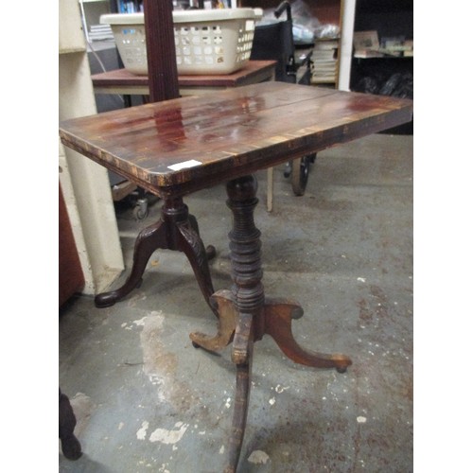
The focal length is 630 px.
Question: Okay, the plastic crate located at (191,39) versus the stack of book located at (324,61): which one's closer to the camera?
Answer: the plastic crate

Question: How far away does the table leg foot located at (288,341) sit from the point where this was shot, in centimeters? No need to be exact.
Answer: 182 centimeters

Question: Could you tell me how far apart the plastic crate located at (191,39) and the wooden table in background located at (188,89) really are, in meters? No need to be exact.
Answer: 0.17 meters

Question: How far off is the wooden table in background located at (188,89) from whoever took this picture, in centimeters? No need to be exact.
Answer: 223 centimeters

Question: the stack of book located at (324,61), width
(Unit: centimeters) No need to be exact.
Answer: 15 centimeters

